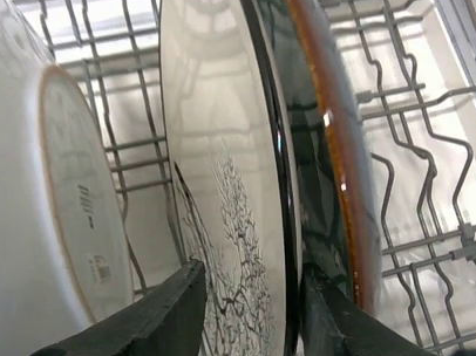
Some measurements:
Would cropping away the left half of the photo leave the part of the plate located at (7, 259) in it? No.
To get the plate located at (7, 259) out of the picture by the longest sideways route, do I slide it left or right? Right.
